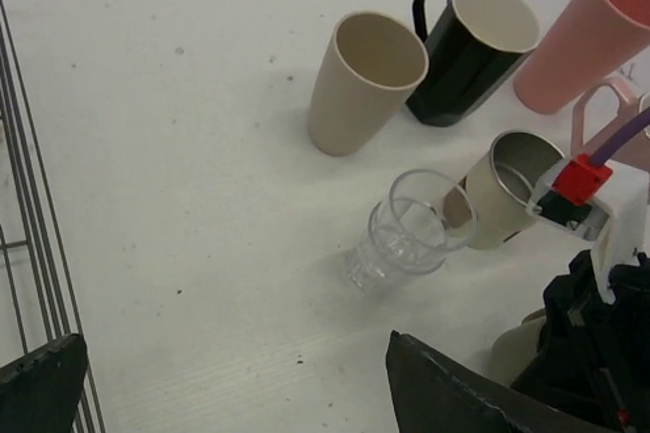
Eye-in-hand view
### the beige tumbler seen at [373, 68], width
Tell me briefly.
Close to 6.8 cm.

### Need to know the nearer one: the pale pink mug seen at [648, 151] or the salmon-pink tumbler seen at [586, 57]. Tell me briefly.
The pale pink mug.

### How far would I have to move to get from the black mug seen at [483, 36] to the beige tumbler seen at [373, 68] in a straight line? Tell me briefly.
It's about 11.1 cm.

